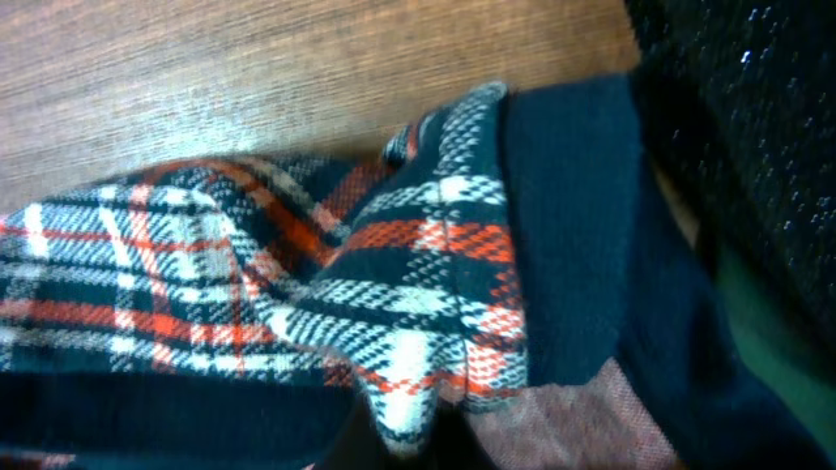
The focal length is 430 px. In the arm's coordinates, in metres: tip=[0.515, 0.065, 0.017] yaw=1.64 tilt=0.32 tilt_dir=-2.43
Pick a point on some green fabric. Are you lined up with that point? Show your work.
Green fabric: pixel (781, 359)
Where the gripper would land: (430, 343)
Error right in the image ≈ 0.080 m
Error up in the image ≈ 0.009 m, ignoring height (the point only appears below the landing spot because of the viewpoint)
Image right, in the arm's axes = (cos(yaw), sin(yaw)) = (cos(1.64), sin(1.64)) = (-0.069, 0.998)
Image up, in the arm's axes = (-sin(yaw), cos(yaw)) = (-0.998, -0.069)
Move = error right · image right + error up · image up = 0.080 · (-0.069, 0.998) + 0.009 · (-0.998, -0.069) = (-0.015, 0.079) m
New position = tip + move = (0.515, 0.065) + (-0.015, 0.079) = (0.500, 0.144) m
Length of the move = √((-0.015)² + 0.079²) = 0.080 m
Lined up (within 0.02 m)? 0.080 ≥ 0.02, so no
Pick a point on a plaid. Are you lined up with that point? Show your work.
Plaid: pixel (301, 269)
Where the gripper would land: (430, 343)
Error right in the image ≈ -0.028 m
Error up in the image ≈ 0.025 m
Image right, in the arm's axes = (cos(yaw), sin(yaw)) = (cos(1.64), sin(1.64)) = (-0.069, 0.998)
Image up, in the arm's axes = (-sin(yaw), cos(yaw)) = (-0.998, -0.069)
Move = error right · image right + error up · image up = -0.028 · (-0.069, 0.998) + 0.025 · (-0.998, -0.069) = (-0.023, -0.030) m
New position = tip + move = (0.515, 0.065) + (-0.023, -0.030) = (0.492, 0.035) m
Length of the move = √((-0.023)² + (-0.030)²) = 0.038 m
Lined up (within 0.02 m)? 0.038 ≥ 0.02, so no
